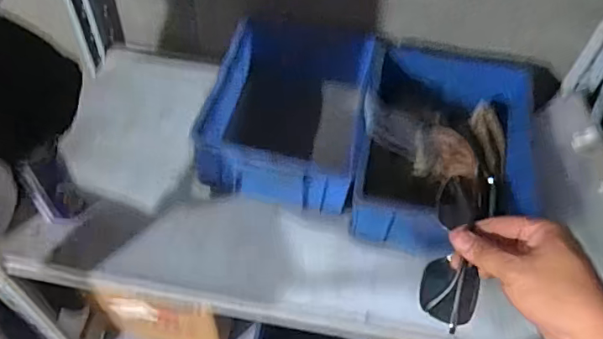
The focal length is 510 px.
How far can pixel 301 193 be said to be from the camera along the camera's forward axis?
81.5 cm

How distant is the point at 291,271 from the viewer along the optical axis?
778 mm

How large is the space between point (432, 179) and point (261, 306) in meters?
0.33

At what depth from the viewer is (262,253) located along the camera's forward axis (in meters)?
0.79

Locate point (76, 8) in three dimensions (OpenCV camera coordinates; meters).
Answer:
(-0.409, -0.291, 0.921)

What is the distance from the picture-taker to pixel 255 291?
2.530 feet

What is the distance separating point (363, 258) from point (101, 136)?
0.49 m

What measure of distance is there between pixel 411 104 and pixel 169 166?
0.44 metres

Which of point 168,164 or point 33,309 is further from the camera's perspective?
point 33,309

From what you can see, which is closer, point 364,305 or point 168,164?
point 364,305

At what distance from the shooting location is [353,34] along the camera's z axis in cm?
93.6

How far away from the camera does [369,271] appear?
778mm

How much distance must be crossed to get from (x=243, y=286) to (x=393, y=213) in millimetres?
251

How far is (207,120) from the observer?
769mm

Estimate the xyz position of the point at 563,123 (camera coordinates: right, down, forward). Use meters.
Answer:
(0.419, -0.073, 0.814)

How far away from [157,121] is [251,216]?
0.26m

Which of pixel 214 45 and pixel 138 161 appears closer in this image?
pixel 138 161

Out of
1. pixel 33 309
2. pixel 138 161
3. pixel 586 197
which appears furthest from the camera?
pixel 33 309

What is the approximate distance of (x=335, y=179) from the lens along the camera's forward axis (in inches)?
31.51

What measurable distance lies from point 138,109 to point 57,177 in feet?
0.74

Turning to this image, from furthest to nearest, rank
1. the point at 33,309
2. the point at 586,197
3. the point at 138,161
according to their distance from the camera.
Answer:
the point at 33,309 > the point at 138,161 > the point at 586,197

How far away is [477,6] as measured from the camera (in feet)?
2.73

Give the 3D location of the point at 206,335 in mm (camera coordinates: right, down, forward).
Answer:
(-223, 388, 1188)
